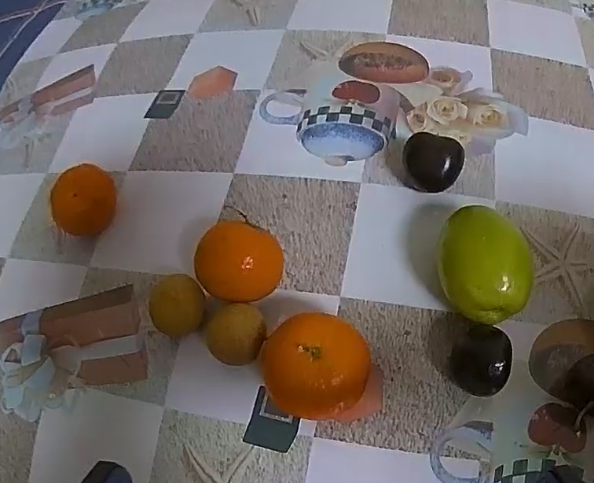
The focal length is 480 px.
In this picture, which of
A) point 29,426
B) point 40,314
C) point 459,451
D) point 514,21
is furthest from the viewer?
point 514,21

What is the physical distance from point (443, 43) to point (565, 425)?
233mm

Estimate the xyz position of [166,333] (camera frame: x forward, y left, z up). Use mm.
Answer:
(198, 56, -38)

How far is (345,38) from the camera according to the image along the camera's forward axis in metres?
0.29

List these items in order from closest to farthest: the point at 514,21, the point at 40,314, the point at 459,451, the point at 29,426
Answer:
the point at 459,451 → the point at 29,426 → the point at 40,314 → the point at 514,21

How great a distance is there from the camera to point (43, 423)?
197 millimetres

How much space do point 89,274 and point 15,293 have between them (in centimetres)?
5.2

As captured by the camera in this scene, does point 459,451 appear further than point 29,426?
No

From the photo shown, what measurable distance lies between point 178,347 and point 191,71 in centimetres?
18.5

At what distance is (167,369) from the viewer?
0.659 ft

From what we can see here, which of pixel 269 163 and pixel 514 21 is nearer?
pixel 269 163

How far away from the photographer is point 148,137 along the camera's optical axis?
0.28m

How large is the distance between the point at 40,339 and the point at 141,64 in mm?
198

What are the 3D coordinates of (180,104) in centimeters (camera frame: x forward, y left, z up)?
(28.4, 7.2, 8.6)

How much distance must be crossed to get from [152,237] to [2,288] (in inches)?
3.95

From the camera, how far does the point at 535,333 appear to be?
0.605 feet

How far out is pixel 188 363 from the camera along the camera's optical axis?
20.1cm

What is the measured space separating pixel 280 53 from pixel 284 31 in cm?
2.5

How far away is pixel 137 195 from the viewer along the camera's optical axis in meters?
0.26

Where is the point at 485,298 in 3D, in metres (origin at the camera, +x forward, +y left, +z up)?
(0.167, -0.069, -0.020)

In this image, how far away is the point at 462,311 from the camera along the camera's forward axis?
6.94 inches

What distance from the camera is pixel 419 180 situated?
216mm

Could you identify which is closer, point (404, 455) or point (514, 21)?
point (404, 455)
